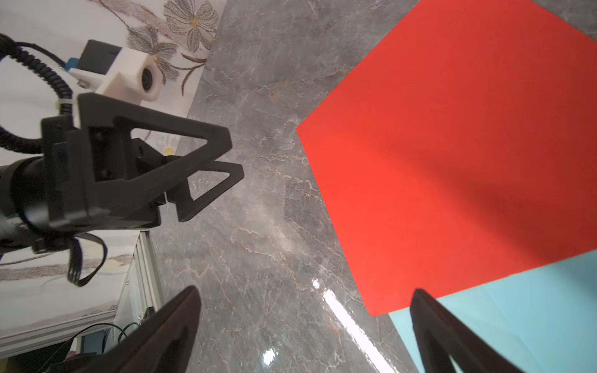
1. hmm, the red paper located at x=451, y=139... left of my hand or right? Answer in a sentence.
Relative to the end effector, the red paper falls on the right.
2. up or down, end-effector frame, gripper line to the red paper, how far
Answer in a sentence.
In the end effector frame, the vertical misalignment between the approach axis and the red paper is 4.7 cm up.
